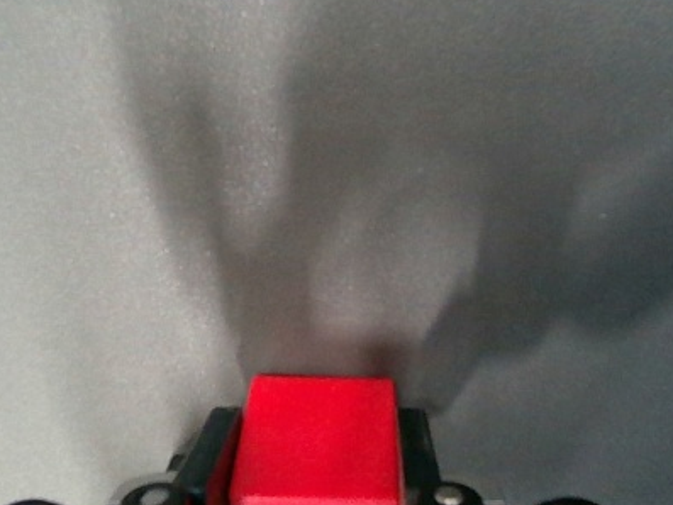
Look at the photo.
**What depth would a depth sensor at the camera report for the red cube at pixel (319, 480), in centimetres? No need to be exact. Tell me briefly.**
13 centimetres.

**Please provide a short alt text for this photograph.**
A red block sits between black gripper parts in front of a grey surface marked by soft shadows.

**How far from the red cube at pixel (319, 480) is point (394, 302), in centimetres? No need to be exact. Answer in a sentence.**
They're about 4 centimetres apart.

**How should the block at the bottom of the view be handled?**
It should be gripped evenly on two opposite sides and kept level until it is set down gently.

**Point (595, 33) to point (27, 465), how far, in centimetres? No need to be exact. Answer in a sentence.**
It's about 18 centimetres.

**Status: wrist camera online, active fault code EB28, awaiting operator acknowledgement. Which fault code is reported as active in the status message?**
EB28

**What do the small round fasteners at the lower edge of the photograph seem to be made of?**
They appear to be made of shiny metal.

